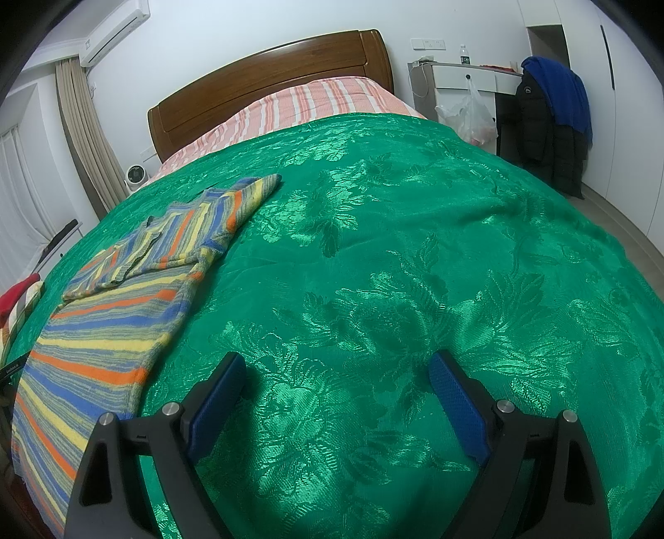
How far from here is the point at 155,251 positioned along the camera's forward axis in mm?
258

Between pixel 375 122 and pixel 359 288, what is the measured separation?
0.554 m

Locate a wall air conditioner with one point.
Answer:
(116, 29)

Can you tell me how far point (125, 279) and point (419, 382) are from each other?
12.32 inches

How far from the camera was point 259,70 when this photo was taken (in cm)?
122.1

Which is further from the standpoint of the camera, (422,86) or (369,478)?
(422,86)

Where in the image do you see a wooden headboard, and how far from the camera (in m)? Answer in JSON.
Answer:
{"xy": [265, 78], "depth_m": 1.259}

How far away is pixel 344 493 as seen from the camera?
73 millimetres

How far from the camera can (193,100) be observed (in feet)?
4.316

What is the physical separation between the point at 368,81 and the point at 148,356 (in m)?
1.614

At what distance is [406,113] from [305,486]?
122.3 centimetres

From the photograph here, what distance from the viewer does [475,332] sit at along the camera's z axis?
0.107 metres

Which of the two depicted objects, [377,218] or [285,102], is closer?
[377,218]

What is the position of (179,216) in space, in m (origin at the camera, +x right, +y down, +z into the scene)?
(-0.229, -0.106, 0.325)

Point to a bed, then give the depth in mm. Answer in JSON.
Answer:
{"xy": [373, 248], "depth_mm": 165}

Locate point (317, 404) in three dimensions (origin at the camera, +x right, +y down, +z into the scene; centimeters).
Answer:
(-0.7, 4.9, 10.2)

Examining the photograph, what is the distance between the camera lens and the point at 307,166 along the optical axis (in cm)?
32.9

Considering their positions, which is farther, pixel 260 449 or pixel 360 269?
pixel 360 269

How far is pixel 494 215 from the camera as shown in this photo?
0.556 feet

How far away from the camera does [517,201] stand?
17.2cm

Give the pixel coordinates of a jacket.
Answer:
[547, 124]
